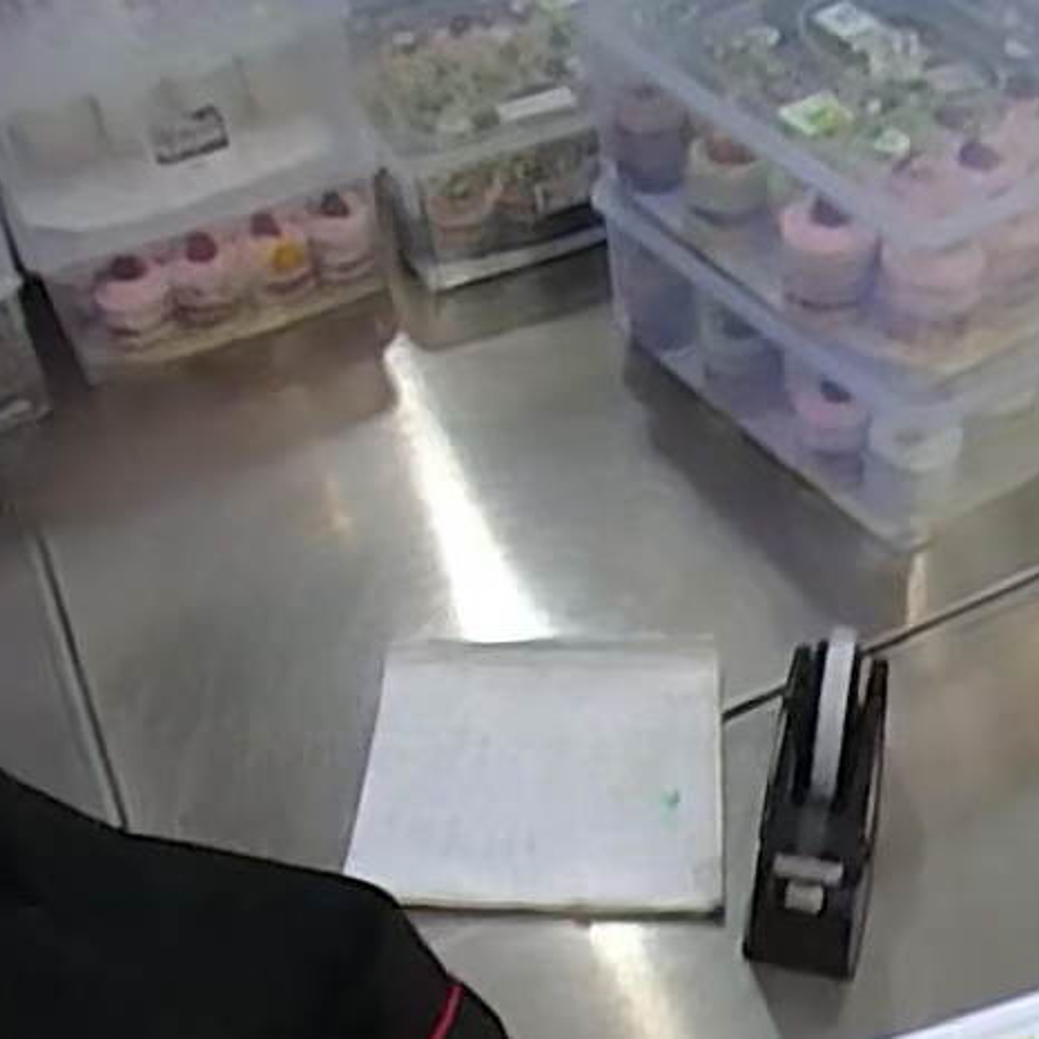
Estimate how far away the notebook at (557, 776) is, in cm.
77.3
